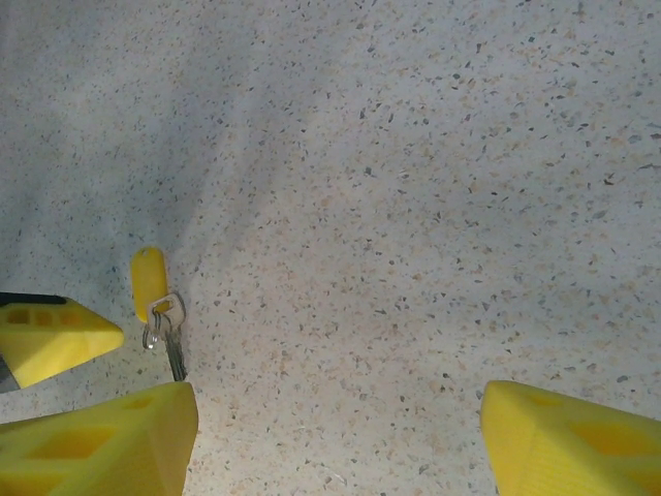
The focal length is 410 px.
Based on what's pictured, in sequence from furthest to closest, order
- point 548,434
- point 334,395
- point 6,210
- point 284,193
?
point 6,210 → point 284,193 → point 334,395 → point 548,434

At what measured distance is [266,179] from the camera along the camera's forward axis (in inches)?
8.91

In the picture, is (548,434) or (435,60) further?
(435,60)

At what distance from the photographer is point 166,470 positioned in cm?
8.0

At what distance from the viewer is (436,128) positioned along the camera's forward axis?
186 millimetres

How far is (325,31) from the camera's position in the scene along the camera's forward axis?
22.7cm

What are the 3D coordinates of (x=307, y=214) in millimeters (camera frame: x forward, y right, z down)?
(210, -13, -20)

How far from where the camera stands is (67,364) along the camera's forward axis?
0.229 m

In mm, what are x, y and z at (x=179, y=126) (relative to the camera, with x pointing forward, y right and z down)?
(270, -102, -84)

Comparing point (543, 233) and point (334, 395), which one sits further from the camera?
point (334, 395)

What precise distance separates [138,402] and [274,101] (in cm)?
19.4

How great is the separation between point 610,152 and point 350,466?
165 millimetres

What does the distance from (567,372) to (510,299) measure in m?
0.032

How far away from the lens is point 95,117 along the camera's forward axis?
0.319 meters

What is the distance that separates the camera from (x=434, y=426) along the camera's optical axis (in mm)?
163

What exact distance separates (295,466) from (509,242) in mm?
138

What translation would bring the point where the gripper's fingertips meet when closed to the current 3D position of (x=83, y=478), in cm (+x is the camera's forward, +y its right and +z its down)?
(-3.6, -3.7, -0.2)

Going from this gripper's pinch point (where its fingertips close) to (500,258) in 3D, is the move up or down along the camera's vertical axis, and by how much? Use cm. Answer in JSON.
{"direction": "up", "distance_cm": 3.2}

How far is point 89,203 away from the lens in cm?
30.1

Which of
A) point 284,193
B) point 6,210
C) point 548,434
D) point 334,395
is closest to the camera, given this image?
point 548,434

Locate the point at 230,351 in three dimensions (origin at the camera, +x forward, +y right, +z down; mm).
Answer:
(216, -54, 53)

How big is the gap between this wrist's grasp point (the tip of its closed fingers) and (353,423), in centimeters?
9.5

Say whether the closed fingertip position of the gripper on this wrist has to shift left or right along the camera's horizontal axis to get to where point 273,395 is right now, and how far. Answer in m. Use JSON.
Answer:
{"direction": "left", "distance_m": 0.030}

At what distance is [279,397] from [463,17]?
0.203m

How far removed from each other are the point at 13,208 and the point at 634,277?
44.3cm

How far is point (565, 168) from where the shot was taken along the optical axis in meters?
0.158
